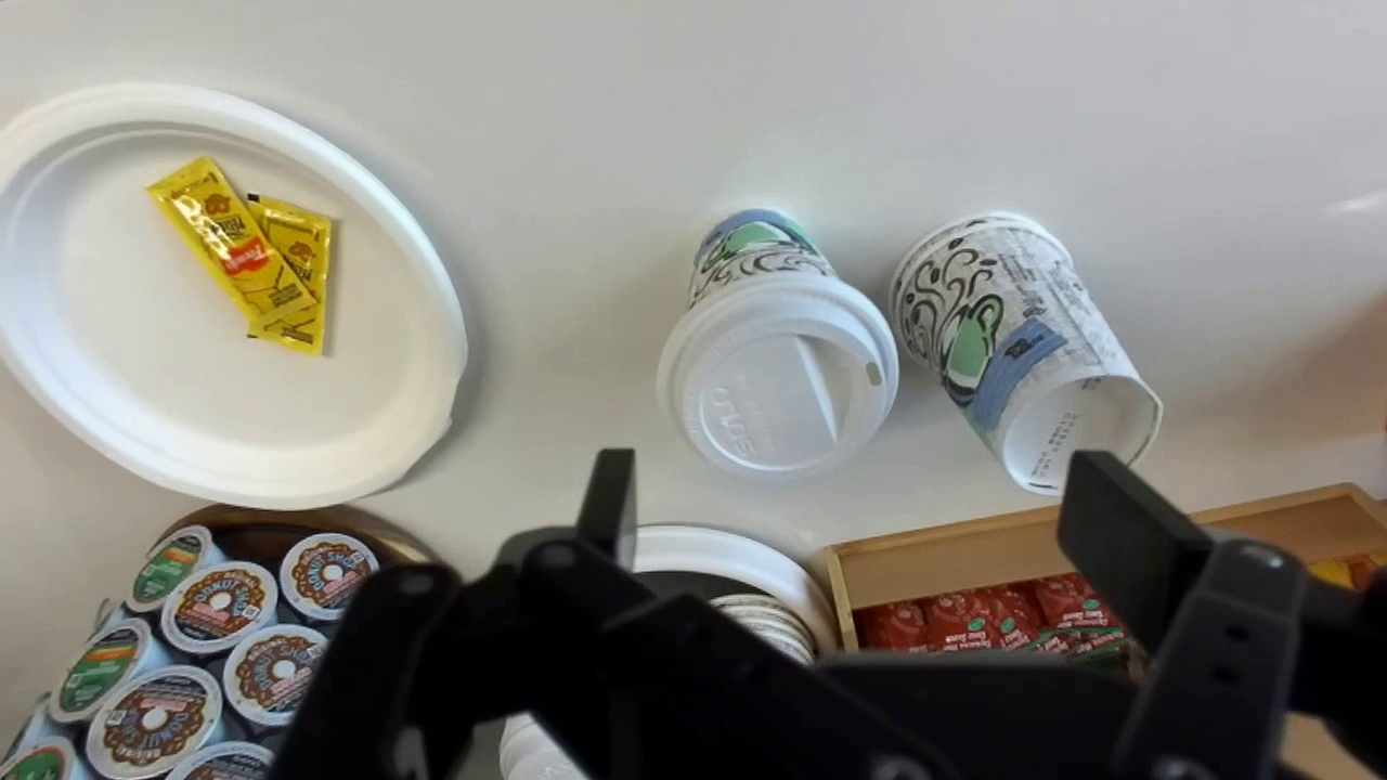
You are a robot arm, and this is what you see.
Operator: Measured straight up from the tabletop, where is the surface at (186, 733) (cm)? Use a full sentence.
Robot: Measured up from the tabletop, the surface at (186, 733) is at 15.3 centimetres.
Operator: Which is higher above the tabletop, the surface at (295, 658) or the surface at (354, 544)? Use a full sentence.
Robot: The one that's higher is the surface at (295, 658).
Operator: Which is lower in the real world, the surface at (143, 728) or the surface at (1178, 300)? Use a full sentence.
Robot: The one that's lower is the surface at (1178, 300).
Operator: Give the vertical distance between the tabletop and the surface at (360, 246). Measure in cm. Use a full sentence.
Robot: Measured up from the tabletop, the surface at (360, 246) is at 0.0 centimetres.
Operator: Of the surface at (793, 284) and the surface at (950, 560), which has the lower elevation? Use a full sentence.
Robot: Of the surface at (793, 284) and the surface at (950, 560), the surface at (950, 560) is lower.
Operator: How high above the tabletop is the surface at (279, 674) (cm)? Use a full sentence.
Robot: The surface at (279, 674) is 11.9 centimetres above the tabletop.
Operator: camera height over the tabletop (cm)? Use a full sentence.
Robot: The camera is 36.2 centimetres above the tabletop.
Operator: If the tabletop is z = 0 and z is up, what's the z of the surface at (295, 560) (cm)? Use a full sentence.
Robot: Relative to the tabletop, the height of the surface at (295, 560) is 5.4 centimetres.
